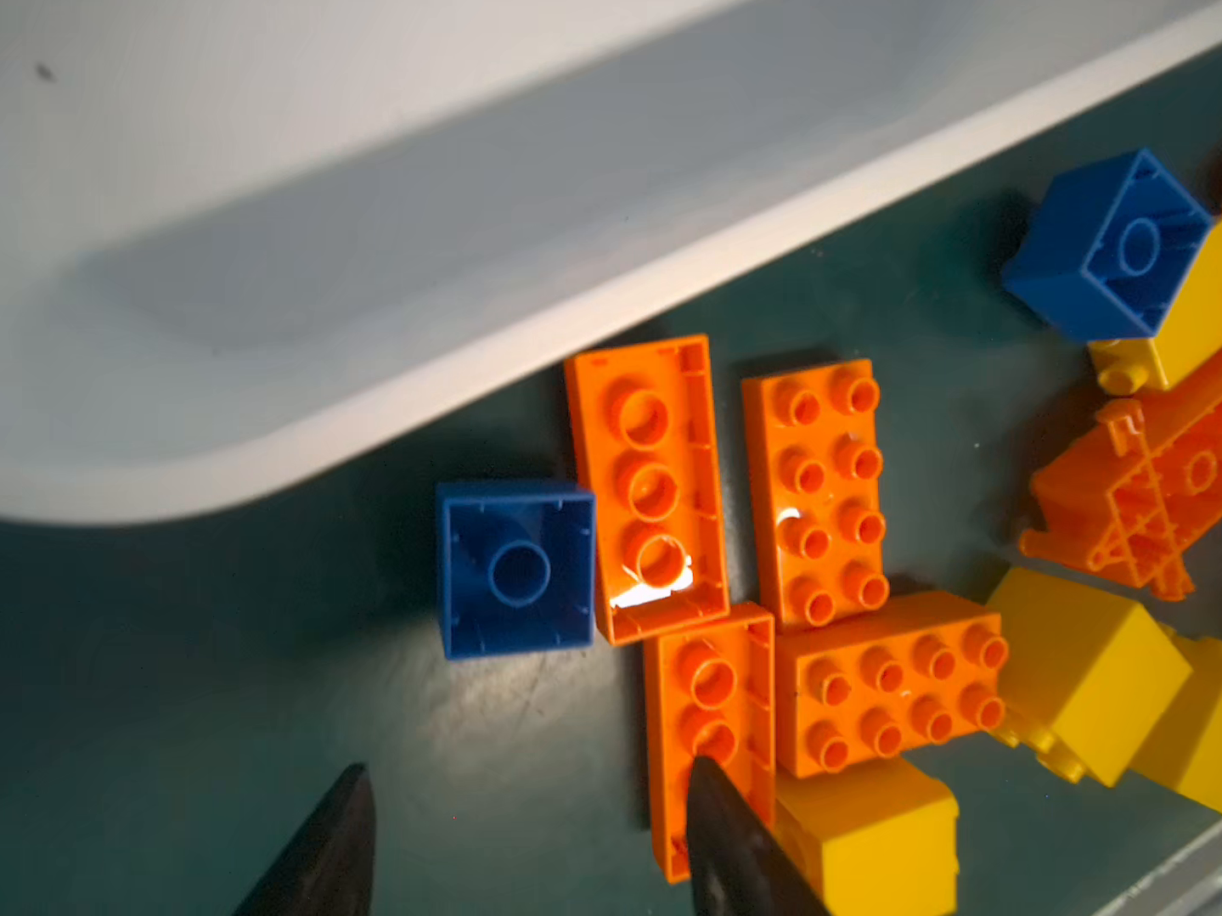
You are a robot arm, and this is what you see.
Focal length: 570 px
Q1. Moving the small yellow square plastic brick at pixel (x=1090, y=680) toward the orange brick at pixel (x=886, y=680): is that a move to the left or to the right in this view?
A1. Left

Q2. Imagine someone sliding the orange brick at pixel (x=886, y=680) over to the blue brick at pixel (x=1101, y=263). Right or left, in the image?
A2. Right

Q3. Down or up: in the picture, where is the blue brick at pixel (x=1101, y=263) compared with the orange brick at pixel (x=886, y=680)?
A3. Up

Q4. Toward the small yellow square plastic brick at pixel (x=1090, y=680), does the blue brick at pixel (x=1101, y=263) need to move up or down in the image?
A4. Down

